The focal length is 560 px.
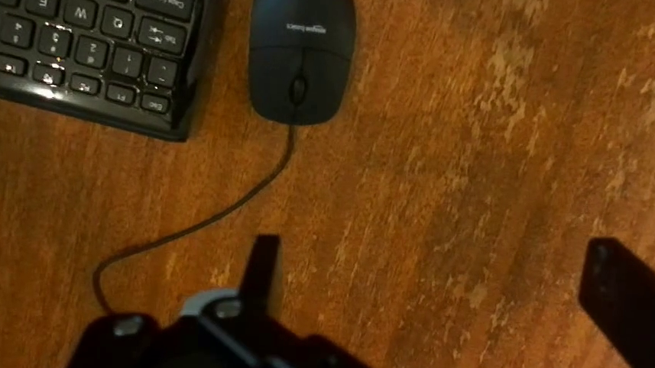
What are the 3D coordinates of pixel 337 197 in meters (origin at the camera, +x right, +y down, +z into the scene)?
(0.007, 0.009, 0.375)

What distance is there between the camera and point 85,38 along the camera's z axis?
30.0 cm

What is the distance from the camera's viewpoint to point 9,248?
1.140 feet

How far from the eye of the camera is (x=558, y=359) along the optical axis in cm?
45.0

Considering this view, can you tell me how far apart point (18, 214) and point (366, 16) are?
0.24 meters

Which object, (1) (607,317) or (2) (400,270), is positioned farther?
(2) (400,270)

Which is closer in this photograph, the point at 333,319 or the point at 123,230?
the point at 123,230

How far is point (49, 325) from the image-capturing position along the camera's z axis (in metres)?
0.37

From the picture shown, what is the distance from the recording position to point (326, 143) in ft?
1.19

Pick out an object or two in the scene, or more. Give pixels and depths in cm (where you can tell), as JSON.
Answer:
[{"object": "thin dark cord", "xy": [199, 226]}, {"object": "mouse", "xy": [303, 27], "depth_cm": 30.7}]

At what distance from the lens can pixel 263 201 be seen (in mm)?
367

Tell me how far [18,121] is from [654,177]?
42.9 cm

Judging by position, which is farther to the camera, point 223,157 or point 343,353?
point 223,157

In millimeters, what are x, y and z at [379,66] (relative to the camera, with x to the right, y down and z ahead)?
(33, -74, 355)

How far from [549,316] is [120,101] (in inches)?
13.63

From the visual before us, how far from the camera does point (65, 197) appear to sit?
0.34 m

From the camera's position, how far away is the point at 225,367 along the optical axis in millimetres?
111

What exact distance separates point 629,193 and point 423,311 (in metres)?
0.17
